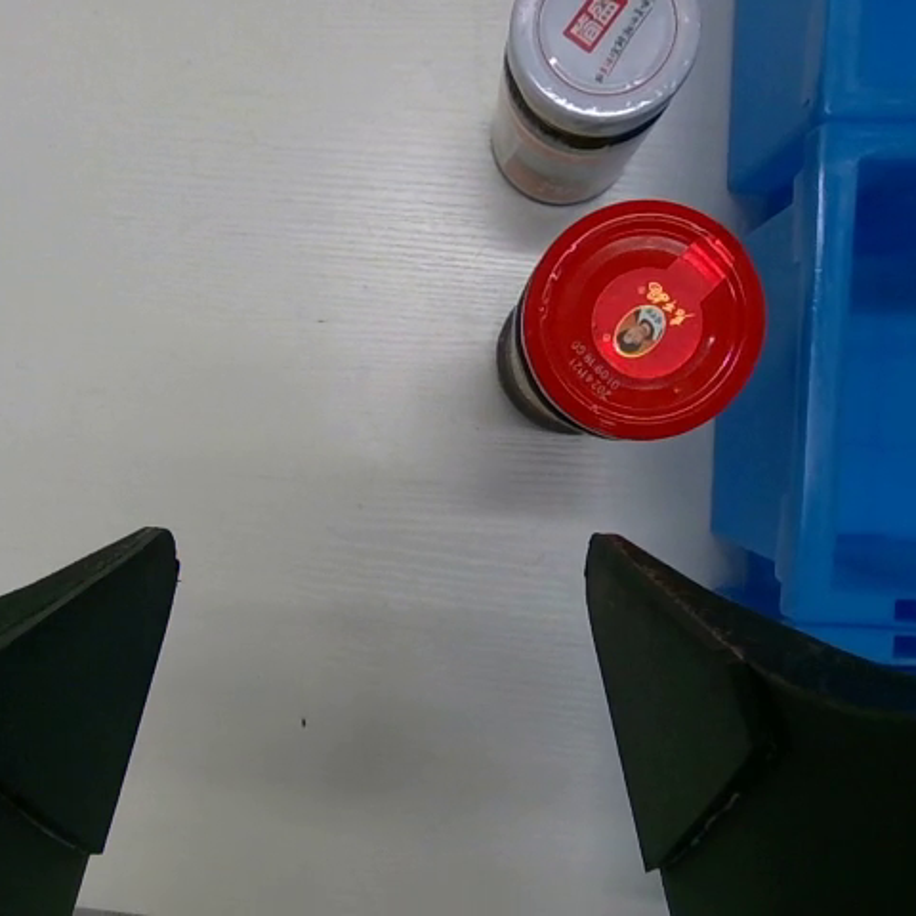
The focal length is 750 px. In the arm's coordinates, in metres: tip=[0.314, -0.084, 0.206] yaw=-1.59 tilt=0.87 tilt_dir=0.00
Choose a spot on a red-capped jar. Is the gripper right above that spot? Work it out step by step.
Red-capped jar: pixel (632, 338)
Going straight down, the gripper lands at: (403, 496)
Offset right in the picture ≈ 0.066 m
Offset up in the picture ≈ 0.051 m
Picture right, in the arm's axes = (cos(yaw), sin(yaw)) = (cos(-1.59), sin(-1.59)) = (-0.019, -1.000)
Picture up, in the arm's axes = (-sin(yaw), cos(yaw)) = (1.000, -0.019)
Move = offset right · picture right + offset up · picture up = 0.066 · (-0.019, -1.000) + 0.051 · (1.000, -0.019) = (0.050, -0.067) m
Goal = tip + move = (0.314, -0.084) + (0.050, -0.067) = (0.364, -0.151) m
Length of the move = √(0.050² + (-0.067)²) = 0.084 m
Lined up (within 0.02 m)? 0.084 ≥ 0.02, so no
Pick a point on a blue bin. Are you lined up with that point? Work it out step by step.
Blue bin: pixel (873, 439)
Going straight down, the gripper lands at: (403, 496)
Offset right in the picture ≈ 0.209 m
Offset up in the picture ≈ 0.027 m
Picture right, in the arm's axes = (cos(yaw), sin(yaw)) = (cos(-1.59), sin(-1.59)) = (-0.019, -1.000)
Picture up, in the arm's axes = (-sin(yaw), cos(yaw)) = (1.000, -0.019)
Move = offset right · picture right + offset up · picture up = 0.209 · (-0.019, -1.000) + 0.027 · (1.000, -0.019) = (0.023, -0.210) m
Goal = tip + move = (0.314, -0.084) + (0.023, -0.210) = (0.337, -0.294) m
Length of the move = √(0.023² + (-0.210)²) = 0.211 m
Lined up (within 0.02 m)? 0.211 ≥ 0.02, so no
